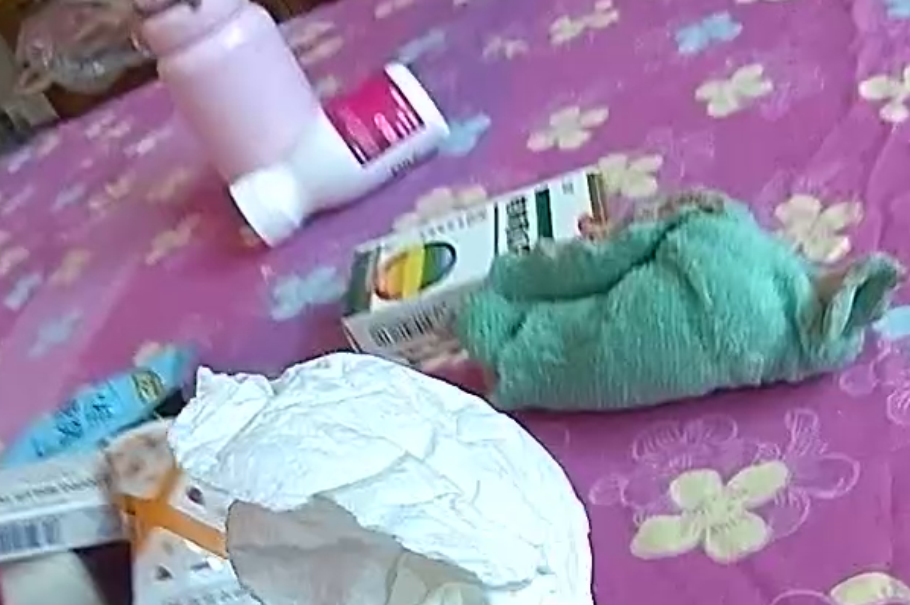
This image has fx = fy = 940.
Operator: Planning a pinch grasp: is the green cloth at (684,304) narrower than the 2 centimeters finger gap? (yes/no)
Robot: no
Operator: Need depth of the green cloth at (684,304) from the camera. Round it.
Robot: 0.24 meters
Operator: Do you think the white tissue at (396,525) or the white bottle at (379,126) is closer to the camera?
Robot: the white tissue
